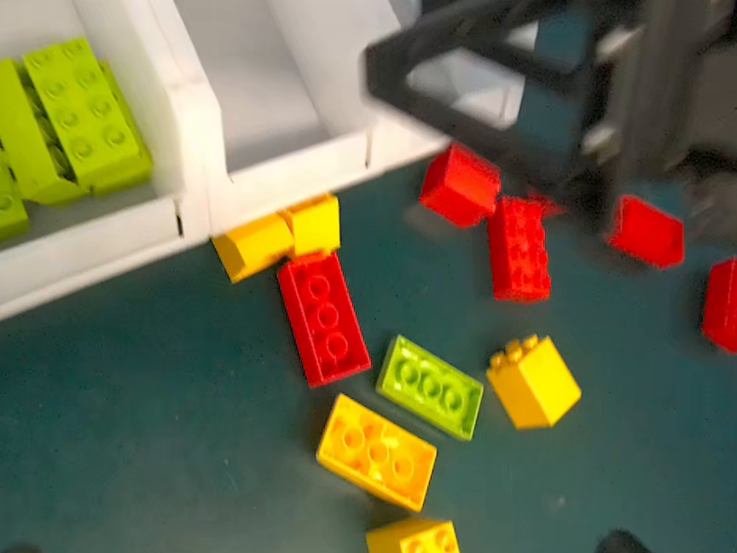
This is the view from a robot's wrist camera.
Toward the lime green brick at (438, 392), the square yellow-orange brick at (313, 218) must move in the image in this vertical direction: down.
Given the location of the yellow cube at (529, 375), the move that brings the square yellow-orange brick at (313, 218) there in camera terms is 13.0cm right, 8.7cm down and 2.0cm forward.
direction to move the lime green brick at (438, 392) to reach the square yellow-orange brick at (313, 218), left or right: left
